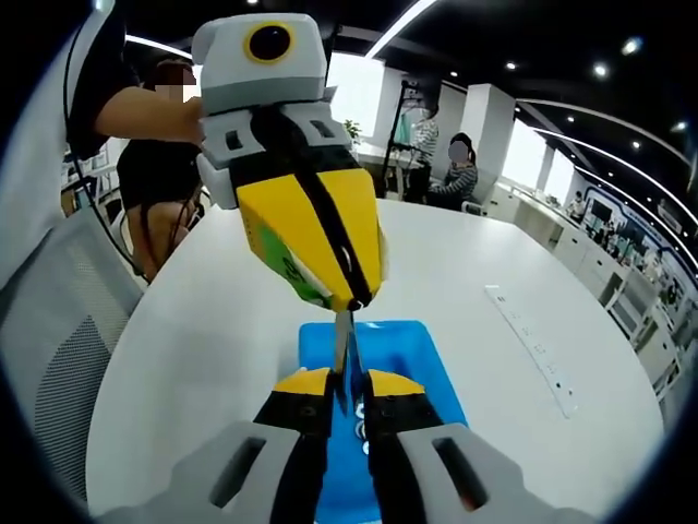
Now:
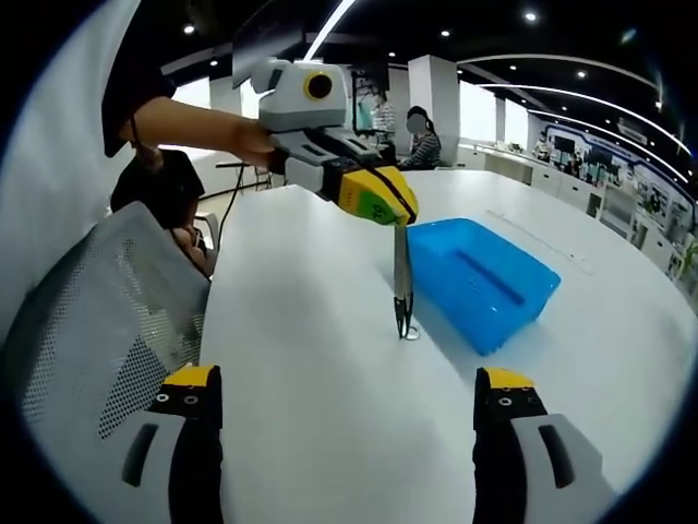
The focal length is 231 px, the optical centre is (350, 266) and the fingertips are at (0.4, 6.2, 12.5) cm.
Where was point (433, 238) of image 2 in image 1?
[372, 341]
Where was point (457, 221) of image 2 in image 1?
[407, 323]
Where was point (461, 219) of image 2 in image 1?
[414, 322]
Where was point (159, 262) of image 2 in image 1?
[99, 274]
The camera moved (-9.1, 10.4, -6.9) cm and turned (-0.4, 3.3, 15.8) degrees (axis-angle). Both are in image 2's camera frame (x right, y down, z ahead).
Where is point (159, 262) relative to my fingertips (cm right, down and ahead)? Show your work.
In image 1: (99, 274)
Lens distortion: too large to triangulate
Depth ≈ 21.2 cm
Right of the camera ≈ -23.4 cm
Down from the camera ≈ -0.5 cm
Offset = (right, down, depth) - fingertips = (-23.4, -0.5, 21.2) - (0.4, 6.2, 12.5) = (-23.8, -6.7, 8.7) cm
Is that point where the fingertips would close? no
